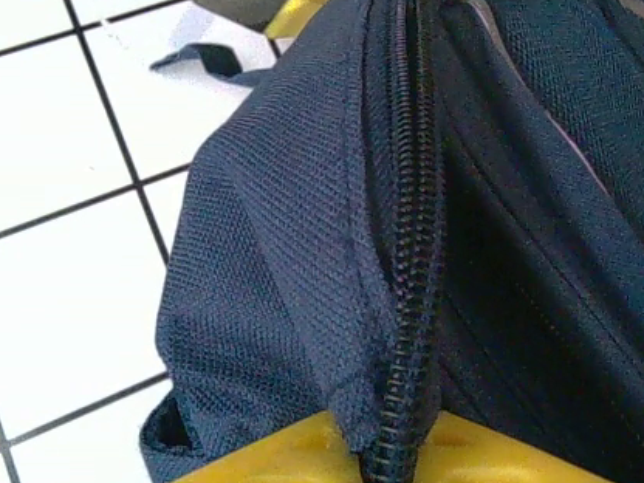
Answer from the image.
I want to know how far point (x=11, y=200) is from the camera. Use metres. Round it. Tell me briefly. 0.33 m, roughly.
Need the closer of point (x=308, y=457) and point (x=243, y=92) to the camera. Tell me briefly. Looks like point (x=308, y=457).
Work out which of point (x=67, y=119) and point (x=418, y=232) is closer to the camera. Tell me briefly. It's point (x=418, y=232).
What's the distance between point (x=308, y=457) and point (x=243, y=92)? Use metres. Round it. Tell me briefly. They're about 0.30 m apart.
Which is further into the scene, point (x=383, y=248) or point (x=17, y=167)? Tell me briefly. The more distant is point (x=17, y=167).
